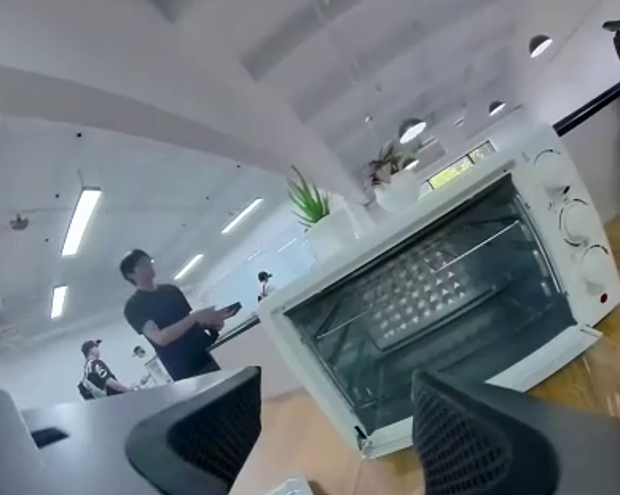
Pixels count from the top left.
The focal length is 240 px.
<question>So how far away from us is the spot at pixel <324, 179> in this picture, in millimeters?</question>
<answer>3524 millimeters</answer>
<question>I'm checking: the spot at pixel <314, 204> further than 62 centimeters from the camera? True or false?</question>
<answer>False</answer>
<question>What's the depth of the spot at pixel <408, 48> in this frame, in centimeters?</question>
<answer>330.5 centimeters</answer>
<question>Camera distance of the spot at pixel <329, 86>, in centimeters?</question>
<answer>355.9 centimeters</answer>
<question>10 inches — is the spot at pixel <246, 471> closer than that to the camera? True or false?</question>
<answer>False</answer>
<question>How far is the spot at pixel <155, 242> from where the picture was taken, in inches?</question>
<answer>201.5 inches</answer>
